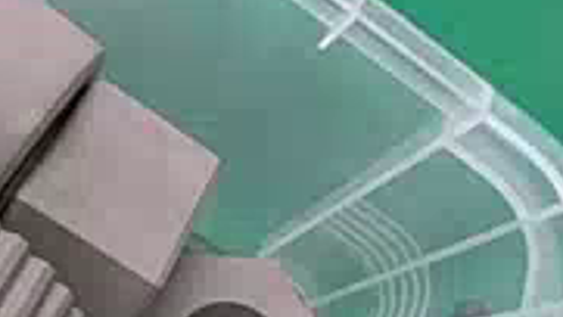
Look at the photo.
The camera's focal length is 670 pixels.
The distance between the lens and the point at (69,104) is 0.196 m.
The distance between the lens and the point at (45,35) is 0.186 m.
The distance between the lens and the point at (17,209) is 0.173 m.
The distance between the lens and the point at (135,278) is 0.181 m.
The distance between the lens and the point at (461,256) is 0.243 m.
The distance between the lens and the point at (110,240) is 0.180 m.
